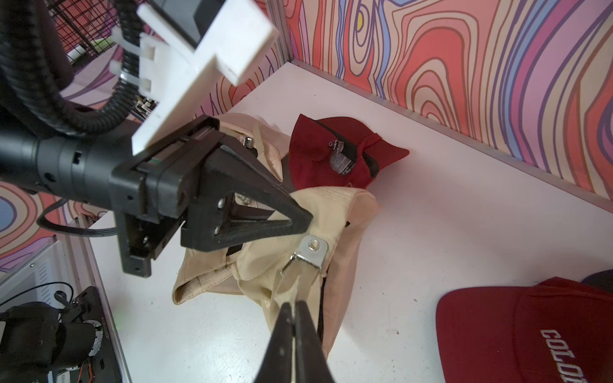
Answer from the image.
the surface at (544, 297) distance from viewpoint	278 millimetres
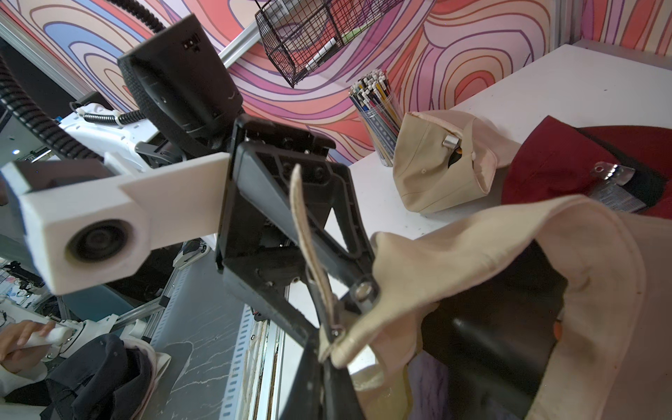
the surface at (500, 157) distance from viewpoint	367 millimetres
